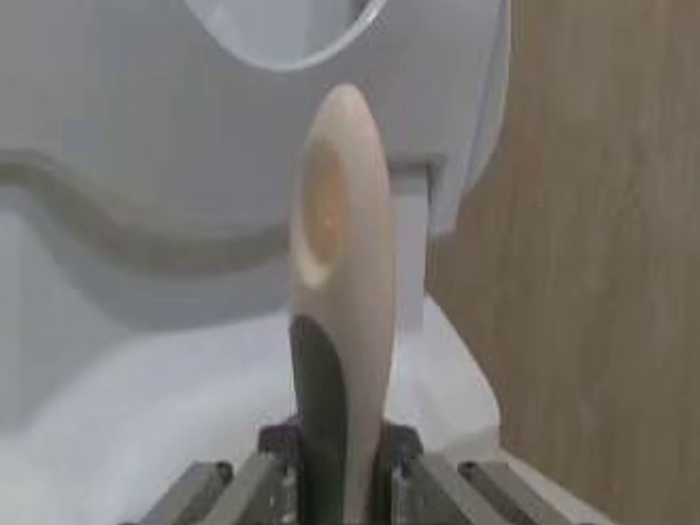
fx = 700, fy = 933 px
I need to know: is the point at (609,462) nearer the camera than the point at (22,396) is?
no
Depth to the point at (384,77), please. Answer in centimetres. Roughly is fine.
38
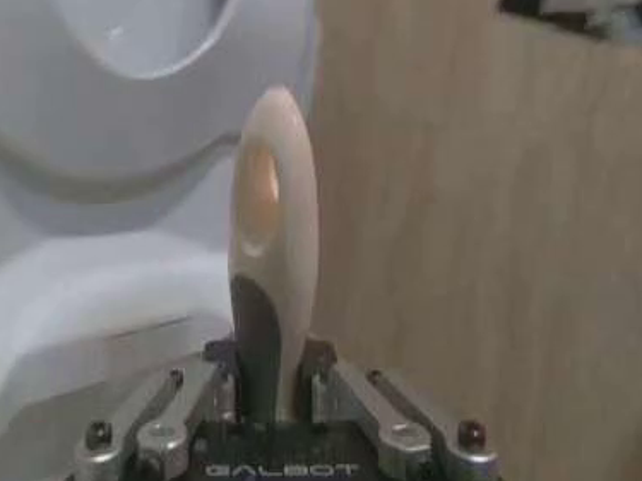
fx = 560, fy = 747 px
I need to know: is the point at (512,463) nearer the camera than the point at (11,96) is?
no
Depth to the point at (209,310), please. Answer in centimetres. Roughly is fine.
50
